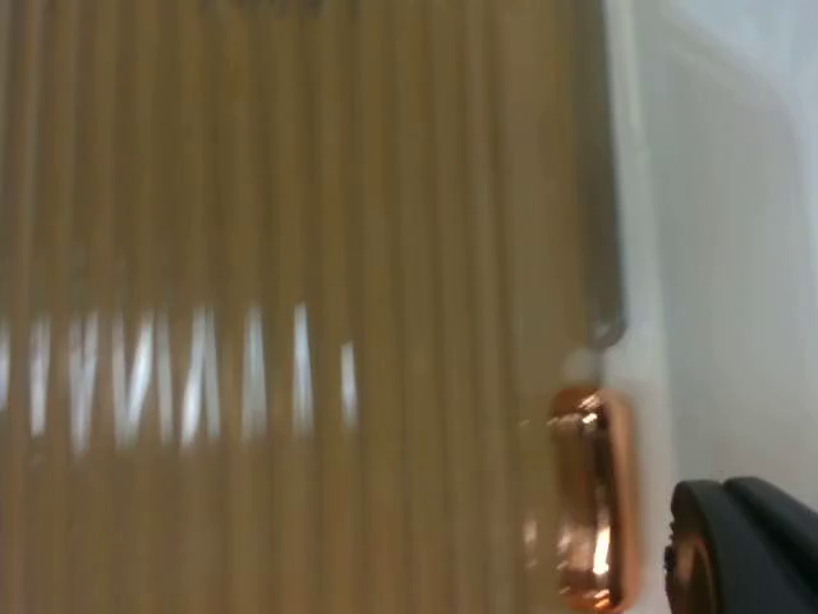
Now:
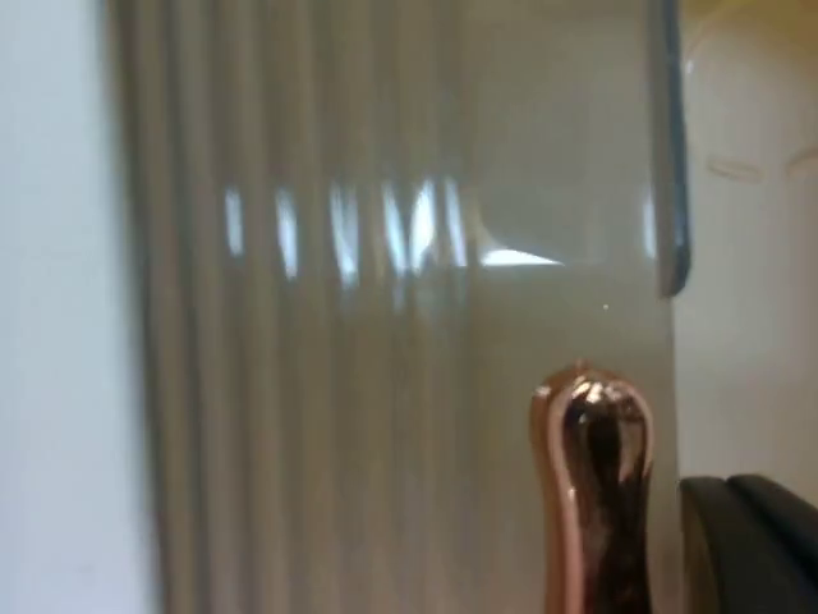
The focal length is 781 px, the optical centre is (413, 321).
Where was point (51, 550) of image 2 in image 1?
out of view
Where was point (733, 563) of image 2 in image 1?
on the gripper
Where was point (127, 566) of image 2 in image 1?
out of view
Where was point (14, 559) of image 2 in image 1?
out of view
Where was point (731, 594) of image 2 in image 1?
on the gripper
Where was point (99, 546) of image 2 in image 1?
out of view
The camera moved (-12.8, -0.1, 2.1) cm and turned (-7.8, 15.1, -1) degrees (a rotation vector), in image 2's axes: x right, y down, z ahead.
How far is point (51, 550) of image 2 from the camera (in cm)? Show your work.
Same point in image 1: out of view, so can't triangulate
Depth by eye ≈ 36.9 cm
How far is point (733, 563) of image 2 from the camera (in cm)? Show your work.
Same point in image 1: it moves with the camera, so can't triangulate
Depth by eye ≈ 11.5 cm
